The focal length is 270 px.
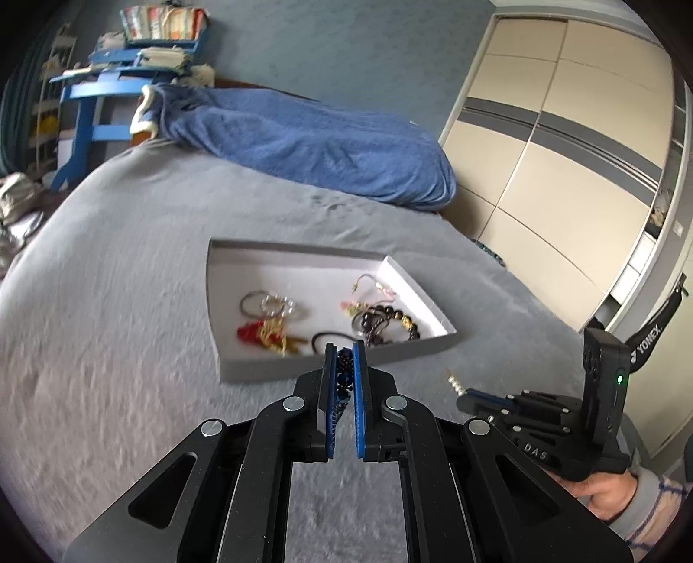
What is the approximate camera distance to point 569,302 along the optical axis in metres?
0.992

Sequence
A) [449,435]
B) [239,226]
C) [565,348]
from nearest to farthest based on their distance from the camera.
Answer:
[449,435], [239,226], [565,348]

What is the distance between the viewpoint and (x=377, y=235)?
646 mm

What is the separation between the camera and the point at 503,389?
0.314 meters

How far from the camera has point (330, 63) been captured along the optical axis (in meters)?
1.282

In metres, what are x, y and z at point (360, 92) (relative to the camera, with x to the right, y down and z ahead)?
(0.092, -1.322, 1.469)

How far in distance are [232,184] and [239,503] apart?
692mm

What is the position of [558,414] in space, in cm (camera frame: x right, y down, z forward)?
(19.7, 11.9, 16.7)

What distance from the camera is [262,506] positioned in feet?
0.123

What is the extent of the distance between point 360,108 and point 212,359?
1.873 meters

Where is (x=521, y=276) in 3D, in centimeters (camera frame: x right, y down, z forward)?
(98.8, -5.8, 127.3)

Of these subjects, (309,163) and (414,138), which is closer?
(309,163)

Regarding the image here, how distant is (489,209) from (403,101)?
1.000 m

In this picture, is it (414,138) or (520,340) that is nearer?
(520,340)

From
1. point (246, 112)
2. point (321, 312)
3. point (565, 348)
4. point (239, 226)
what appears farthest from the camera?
point (246, 112)

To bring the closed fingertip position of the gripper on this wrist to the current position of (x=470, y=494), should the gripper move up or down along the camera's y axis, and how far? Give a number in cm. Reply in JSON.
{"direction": "down", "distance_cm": 1.8}

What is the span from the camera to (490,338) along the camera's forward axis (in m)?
0.425

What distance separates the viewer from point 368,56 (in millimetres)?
1306

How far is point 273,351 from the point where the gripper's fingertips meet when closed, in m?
0.136

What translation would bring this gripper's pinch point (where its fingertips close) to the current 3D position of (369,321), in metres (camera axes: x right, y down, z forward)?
(0.028, 0.009, 0.195)

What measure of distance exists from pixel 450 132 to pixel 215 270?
2191 millimetres

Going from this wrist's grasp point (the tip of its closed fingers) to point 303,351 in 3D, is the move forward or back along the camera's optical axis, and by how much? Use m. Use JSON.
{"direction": "forward", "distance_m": 0.132}

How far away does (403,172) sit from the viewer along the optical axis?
100.4cm

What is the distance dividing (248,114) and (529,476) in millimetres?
1151

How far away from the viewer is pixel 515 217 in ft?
4.320

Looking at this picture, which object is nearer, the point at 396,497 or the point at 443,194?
the point at 396,497

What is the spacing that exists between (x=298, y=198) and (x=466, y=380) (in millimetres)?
576
